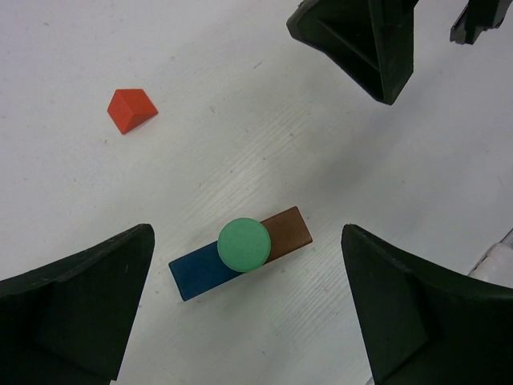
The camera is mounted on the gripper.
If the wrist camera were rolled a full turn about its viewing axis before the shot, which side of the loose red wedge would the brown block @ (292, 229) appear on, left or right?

right

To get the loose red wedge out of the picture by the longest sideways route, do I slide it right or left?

right

